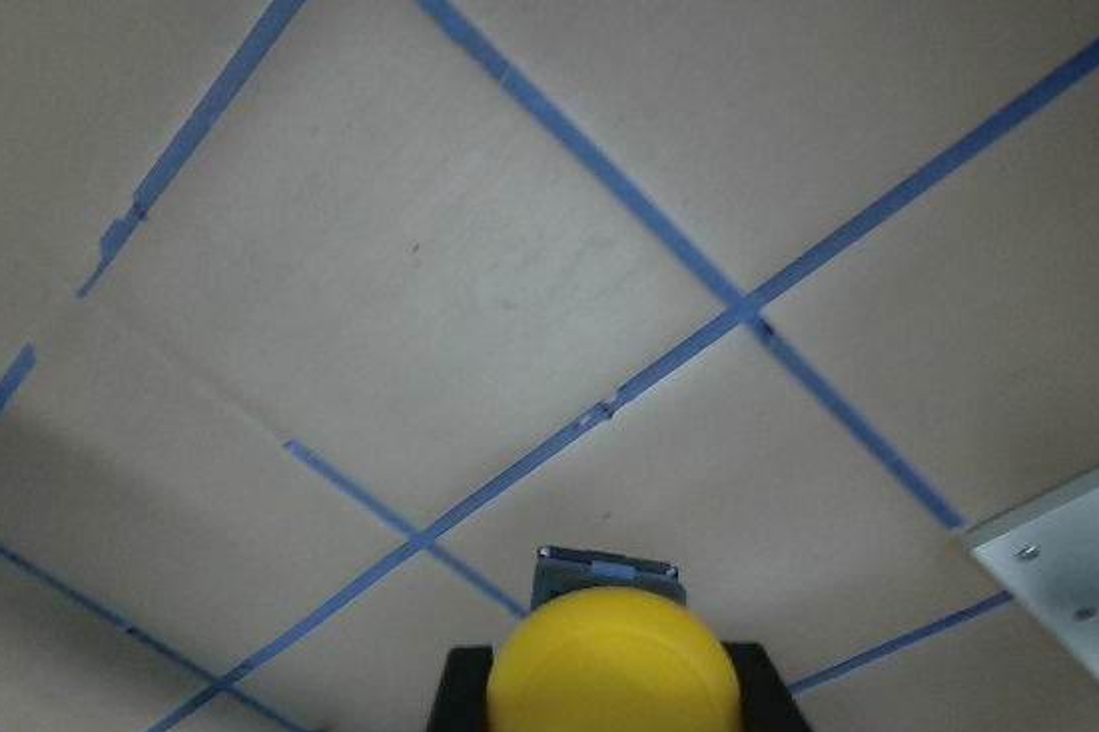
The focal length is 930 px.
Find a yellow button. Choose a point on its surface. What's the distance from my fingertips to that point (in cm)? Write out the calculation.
Where the fingertips would meet: pixel (602, 701), depth ≈ 16.0 cm
Yellow button: pixel (613, 691), depth ≈ 14.0 cm
Forward = object depth − fingertip depth = 14.0 − 16.0 = -2.0 cm
Right of the fingertips ≈ 0.0 cm
Down from the fingertips ≈ -0.9 cm
Total distance = √(forward² + right² + down²) = √((-2.0)² + 0.0² + (-0.9)²) = 2.2 cm
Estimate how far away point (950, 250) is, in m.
0.41
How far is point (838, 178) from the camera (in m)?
0.40
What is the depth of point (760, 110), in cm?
38.6
